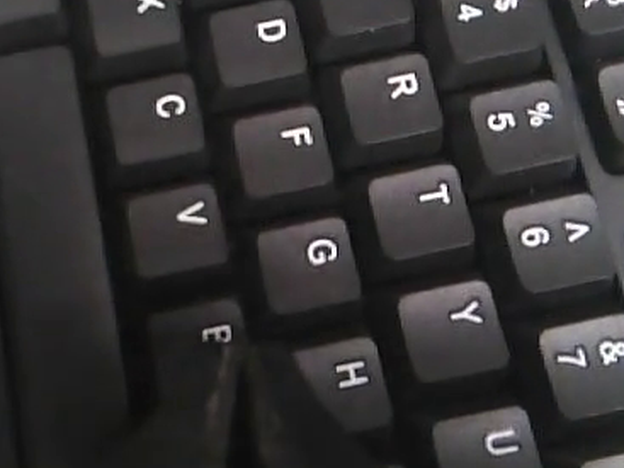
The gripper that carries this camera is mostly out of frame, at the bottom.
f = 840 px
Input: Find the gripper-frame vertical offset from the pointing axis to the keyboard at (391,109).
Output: You'd move 1.6 in up.
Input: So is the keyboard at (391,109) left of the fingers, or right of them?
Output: Right for the keyboard at (391,109).
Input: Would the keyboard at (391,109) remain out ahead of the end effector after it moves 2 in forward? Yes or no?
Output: No.
